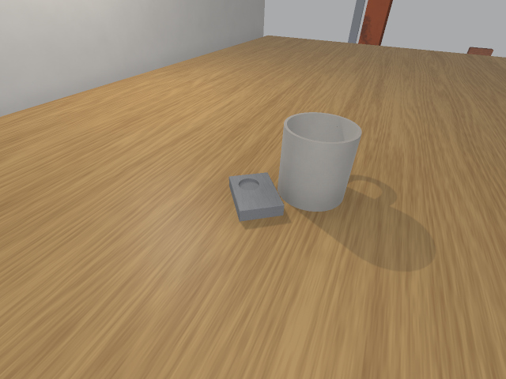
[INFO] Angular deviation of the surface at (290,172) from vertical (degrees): 0
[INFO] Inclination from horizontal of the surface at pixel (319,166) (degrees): 90
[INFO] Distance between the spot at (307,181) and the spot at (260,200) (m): 0.051
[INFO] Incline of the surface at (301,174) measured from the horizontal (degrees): 90
